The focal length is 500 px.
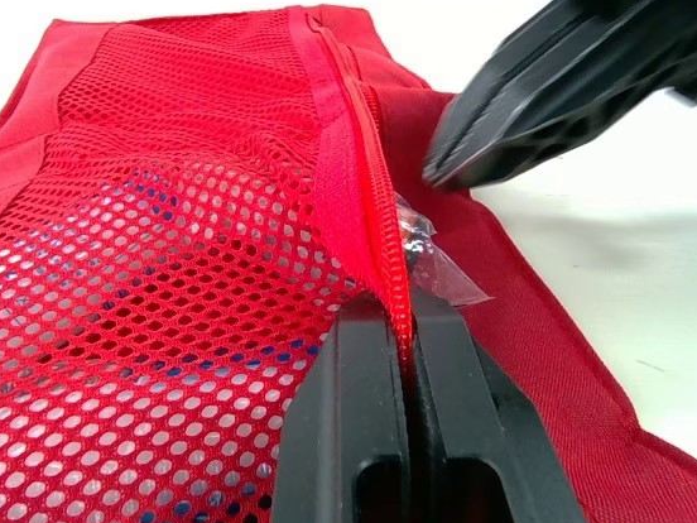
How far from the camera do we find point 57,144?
0.515 feet

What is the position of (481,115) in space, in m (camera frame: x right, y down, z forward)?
(0.032, -0.035, 0.120)

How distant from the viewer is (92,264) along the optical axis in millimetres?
118

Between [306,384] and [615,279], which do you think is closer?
[306,384]

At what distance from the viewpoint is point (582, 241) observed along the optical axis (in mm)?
153

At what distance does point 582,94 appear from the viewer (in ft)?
0.357

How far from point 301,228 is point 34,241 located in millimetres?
67

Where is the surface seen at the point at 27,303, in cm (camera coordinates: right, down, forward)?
(-7.2, 0.9, 10.9)

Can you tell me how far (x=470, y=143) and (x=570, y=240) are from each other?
5.6 cm

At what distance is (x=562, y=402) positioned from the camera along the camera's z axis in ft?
0.375

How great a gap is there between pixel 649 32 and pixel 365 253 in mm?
79

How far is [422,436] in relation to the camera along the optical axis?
6.3 cm

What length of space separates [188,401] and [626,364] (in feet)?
0.337

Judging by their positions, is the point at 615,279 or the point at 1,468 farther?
the point at 615,279

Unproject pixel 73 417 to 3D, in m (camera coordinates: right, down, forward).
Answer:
(-0.053, 0.030, 0.094)

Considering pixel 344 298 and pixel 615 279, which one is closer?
pixel 344 298

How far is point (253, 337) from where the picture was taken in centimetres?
10.4

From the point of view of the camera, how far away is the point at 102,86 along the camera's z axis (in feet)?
0.578

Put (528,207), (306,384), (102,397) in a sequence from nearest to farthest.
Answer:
(306,384)
(102,397)
(528,207)

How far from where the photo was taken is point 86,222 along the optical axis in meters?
0.125

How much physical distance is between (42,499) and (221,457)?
0.031 metres

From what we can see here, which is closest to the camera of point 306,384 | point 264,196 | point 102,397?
point 306,384

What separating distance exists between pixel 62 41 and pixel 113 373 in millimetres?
169
